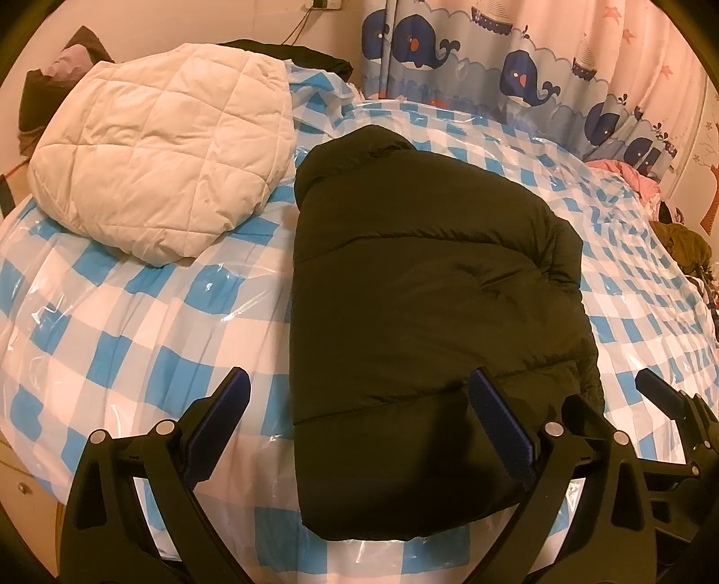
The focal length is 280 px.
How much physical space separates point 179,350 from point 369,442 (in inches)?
7.72

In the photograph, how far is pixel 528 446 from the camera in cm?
5.8

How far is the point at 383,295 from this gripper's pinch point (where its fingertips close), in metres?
0.049

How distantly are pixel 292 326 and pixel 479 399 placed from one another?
0.402 ft

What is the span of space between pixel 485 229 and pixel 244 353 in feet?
0.765

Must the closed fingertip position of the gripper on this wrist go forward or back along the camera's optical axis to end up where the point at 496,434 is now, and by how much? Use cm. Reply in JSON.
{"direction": "back", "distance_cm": 5.1}

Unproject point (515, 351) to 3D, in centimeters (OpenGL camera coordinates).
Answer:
(8.9, -3.3, -13.6)

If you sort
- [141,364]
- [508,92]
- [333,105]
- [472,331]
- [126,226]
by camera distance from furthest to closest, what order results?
[508,92] > [333,105] > [126,226] > [141,364] > [472,331]

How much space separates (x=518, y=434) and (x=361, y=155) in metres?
0.286

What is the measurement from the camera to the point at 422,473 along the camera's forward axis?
0.108 m

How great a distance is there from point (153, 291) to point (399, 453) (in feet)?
0.966

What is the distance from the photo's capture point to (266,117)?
1.166ft

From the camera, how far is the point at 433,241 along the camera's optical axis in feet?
0.611

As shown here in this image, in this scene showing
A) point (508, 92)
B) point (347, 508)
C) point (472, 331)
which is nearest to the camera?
point (347, 508)

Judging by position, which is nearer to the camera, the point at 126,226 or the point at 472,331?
the point at 472,331

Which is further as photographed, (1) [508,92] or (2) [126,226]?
(1) [508,92]

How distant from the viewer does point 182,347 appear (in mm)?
220

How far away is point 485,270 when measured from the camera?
177 millimetres

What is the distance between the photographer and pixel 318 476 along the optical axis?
12.1cm

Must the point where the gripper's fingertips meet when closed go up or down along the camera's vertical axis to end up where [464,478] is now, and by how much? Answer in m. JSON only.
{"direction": "down", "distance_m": 0.054}

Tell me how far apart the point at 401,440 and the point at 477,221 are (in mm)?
170

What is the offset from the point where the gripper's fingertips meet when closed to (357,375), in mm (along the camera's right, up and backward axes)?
(0, -8, -9)

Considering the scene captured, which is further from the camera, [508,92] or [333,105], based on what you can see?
[508,92]

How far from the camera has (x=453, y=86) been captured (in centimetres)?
77.4

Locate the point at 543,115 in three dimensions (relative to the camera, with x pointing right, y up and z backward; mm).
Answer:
(738, 706, -741)

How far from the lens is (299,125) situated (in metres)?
0.514

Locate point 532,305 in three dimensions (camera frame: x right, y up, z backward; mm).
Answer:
(118, -8, -159)
